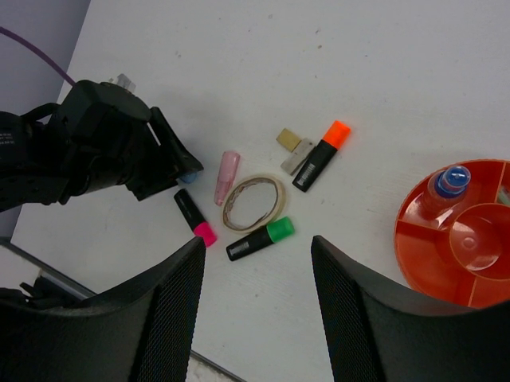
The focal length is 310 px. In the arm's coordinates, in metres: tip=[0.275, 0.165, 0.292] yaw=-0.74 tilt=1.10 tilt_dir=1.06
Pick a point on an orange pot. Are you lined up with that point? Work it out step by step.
Orange pot: at (418, 270)
Where the gripper would land if lowered vertically: (349, 245)
Gap right in the picture ≈ 0.077 m
Gap up in the picture ≈ -0.027 m
Picture right, in the arm's axes = (cos(yaw), sin(yaw)) = (cos(-0.74), sin(-0.74)) = (0.738, -0.674)
Picture up, in the arm's axes = (-sin(yaw), cos(yaw)) = (0.674, 0.738)
Move = gap right * picture right + gap up * picture up = 0.077 * (0.738, -0.674) + (-0.027) * (0.674, 0.738) = (0.039, -0.072) m
Goal = tip + move = (0.275, 0.165) + (0.039, -0.072) = (0.314, 0.093) m
Distance to move = sqrt(0.039^2 + (-0.072)^2) = 0.082 m
Lined up (within 0.02 m)? 0.082 >= 0.02, so no
